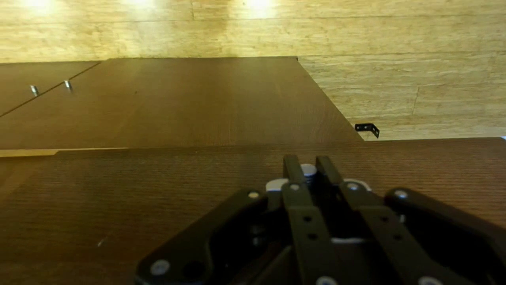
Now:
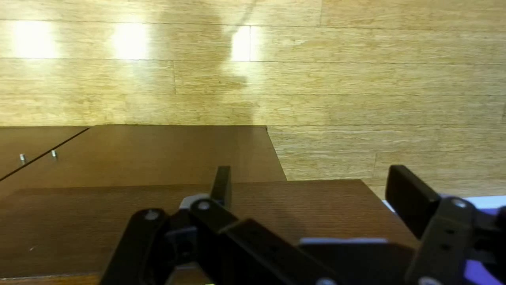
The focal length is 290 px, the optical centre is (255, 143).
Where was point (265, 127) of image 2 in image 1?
[296, 58]
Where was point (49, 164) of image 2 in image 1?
[63, 95]
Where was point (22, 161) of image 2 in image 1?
[34, 93]
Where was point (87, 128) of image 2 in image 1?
[100, 62]
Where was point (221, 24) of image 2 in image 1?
out of view
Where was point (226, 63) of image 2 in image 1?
out of view
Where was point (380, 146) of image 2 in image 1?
[423, 79]
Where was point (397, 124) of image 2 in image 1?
[446, 52]
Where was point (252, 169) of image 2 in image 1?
[291, 96]
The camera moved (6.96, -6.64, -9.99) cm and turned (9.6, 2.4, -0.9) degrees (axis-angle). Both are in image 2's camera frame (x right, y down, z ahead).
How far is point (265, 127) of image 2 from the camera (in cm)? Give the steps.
Same point in image 1: (296, 58)
Lens distortion: small
Corrected for the turn = (296, 58) rotated by (-9.6, -2.4, 0.9) degrees = (283, 110)
Shift in x = 283 - 265 = 18 px
Pixels from centre = 283 - 255 = 28 px
Depth = (focal length * move right - pixels from centre * move ahead) / shift = (290 * 6.96 - 28 * (-9.99)) / 18 = (2018.4 - (-279.72)) / 18 = 2298.12 / 18 = 127.7 cm
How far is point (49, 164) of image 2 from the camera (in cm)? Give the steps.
Same point in image 1: (63, 95)
Lens distortion: small
Corrected for the turn = (63, 95) rotated by (-9.6, -2.4, 0.9) degrees = (48, 140)
Shift in y = 140 - 164 = -24 px
Pixels from centre = 140 - 143 = -3 px
Depth = (focal length * move down - pixels from centre * move ahead) / shift = (290 * (-6.64) - (-3) * (-9.99)) / (-24) = (-1925.6 - 29.97) / (-24) = -1955.57 / (-24) = 81.5 cm
